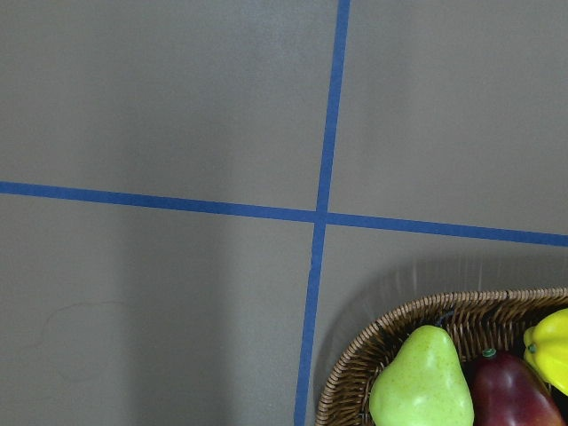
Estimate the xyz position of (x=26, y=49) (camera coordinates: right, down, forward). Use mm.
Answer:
(-217, -137, 343)

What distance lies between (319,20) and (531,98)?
7.62 inches

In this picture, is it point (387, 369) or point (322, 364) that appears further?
point (322, 364)

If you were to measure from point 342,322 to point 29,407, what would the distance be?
0.284 meters

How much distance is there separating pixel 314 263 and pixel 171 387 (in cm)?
16.6

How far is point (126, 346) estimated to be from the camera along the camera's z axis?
356mm

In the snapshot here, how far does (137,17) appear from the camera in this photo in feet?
1.126

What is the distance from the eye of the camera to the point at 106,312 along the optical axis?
0.355 meters

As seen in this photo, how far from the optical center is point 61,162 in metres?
0.348

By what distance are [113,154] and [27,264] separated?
0.396 feet

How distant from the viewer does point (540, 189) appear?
355 mm

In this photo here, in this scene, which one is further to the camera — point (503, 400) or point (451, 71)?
point (451, 71)

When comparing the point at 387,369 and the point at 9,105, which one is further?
the point at 9,105

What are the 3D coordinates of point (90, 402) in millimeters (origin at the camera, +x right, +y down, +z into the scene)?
(-170, 167, 358)

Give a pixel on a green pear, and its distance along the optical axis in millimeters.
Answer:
[422,382], 287 millimeters

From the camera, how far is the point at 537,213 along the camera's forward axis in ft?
1.169

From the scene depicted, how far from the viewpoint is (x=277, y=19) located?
0.345 metres

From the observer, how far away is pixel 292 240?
0.354 metres
